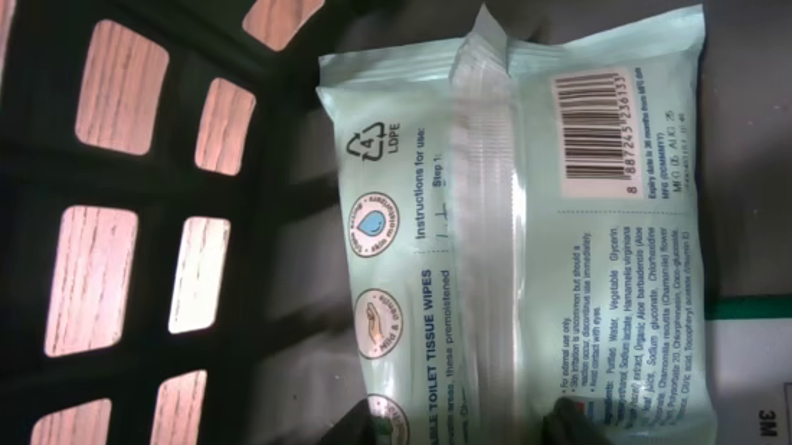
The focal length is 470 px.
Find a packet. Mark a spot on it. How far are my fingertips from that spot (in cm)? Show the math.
Where the fingertips would meet: at (457, 425), depth ≈ 9.5 cm
Packet: at (514, 143), depth ≈ 9.2 cm
Ahead = object depth - fingertip depth = 9.2 - 9.5 = -0.3 cm
Right of the fingertips ≈ 1.1 cm
Down from the fingertips ≈ -5.7 cm
Distance = √(ahead² + right² + down²) = √((-0.3)² + 1.1² + (-5.7)²) = 5.8 cm
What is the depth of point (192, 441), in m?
0.115
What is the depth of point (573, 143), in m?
0.091
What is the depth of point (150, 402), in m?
0.102
